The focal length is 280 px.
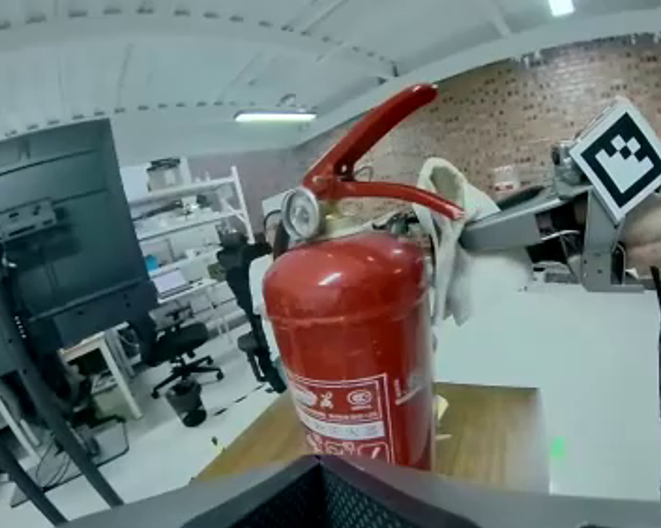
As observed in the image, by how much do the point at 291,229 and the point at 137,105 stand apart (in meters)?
3.65

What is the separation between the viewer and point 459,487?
6.4 centimetres

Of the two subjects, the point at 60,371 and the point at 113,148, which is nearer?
the point at 113,148

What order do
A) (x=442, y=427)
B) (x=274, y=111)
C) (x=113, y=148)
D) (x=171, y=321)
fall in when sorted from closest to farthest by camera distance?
(x=442, y=427), (x=113, y=148), (x=171, y=321), (x=274, y=111)

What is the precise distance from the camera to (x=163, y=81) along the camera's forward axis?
2.40m

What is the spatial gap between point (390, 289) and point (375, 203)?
4123mm

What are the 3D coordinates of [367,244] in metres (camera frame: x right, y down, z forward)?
(0.023, -0.013, 0.179)

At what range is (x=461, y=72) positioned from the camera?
9.478 ft

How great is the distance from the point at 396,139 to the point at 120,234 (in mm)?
3629

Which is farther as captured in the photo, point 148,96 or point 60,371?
point 148,96

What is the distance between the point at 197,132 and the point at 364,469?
4275mm

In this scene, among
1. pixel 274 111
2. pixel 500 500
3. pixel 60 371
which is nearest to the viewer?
pixel 500 500

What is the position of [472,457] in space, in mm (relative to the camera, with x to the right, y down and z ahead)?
(240, 310, 373)

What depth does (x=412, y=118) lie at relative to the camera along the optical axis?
3465mm

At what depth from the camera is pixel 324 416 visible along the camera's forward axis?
0.18 m

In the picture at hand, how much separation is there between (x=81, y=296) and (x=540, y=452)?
117.9 centimetres

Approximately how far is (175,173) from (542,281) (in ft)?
14.26

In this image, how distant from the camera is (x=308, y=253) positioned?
0.601ft

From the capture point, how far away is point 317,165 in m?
0.19

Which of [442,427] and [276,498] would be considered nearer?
[276,498]

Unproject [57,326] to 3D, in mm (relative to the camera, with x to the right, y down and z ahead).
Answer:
(-806, 157, 615)

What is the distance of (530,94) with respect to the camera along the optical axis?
251.2 cm

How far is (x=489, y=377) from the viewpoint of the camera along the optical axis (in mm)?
1580
